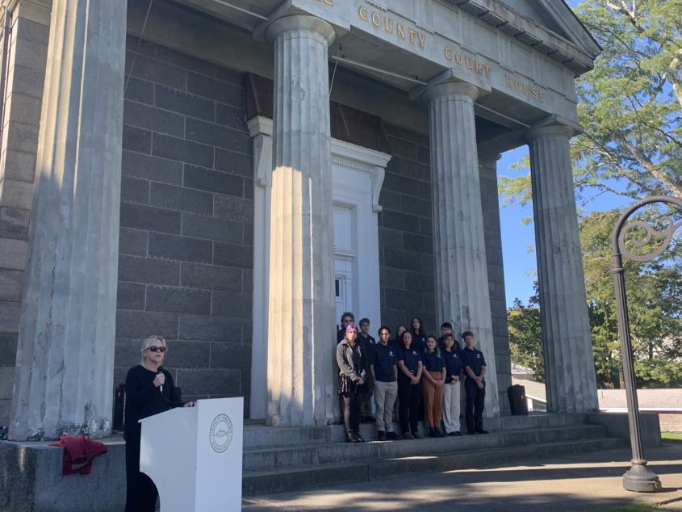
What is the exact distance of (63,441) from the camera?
6.70 metres

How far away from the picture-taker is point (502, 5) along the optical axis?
15329 millimetres

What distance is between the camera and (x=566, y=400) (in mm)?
15254

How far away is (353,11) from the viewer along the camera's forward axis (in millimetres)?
12518

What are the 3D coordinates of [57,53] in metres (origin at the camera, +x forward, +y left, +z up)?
(8.78, 4.01, 2.86)

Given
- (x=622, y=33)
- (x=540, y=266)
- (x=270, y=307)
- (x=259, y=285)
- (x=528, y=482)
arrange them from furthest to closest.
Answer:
(x=622, y=33) > (x=540, y=266) > (x=259, y=285) > (x=270, y=307) > (x=528, y=482)

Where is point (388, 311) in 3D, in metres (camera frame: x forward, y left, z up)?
(16.12, -1.23, -1.43)

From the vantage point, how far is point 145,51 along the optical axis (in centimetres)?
1290

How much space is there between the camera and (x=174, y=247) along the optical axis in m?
12.5

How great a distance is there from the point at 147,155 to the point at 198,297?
9.99 ft

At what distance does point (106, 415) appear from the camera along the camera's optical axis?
8014 mm

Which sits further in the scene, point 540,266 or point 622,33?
point 622,33

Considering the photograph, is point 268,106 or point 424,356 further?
point 268,106

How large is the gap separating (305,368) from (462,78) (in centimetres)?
796

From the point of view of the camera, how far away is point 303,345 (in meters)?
10.3

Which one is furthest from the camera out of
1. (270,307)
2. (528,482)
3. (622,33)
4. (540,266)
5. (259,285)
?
(622,33)

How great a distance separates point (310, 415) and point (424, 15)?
9.13m

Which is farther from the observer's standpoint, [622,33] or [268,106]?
[622,33]

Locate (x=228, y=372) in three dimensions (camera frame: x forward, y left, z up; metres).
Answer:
(12.75, 2.32, -2.40)

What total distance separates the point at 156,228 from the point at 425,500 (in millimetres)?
7521

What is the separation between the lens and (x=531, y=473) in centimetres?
1000

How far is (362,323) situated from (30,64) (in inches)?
300

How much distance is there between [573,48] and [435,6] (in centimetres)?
507
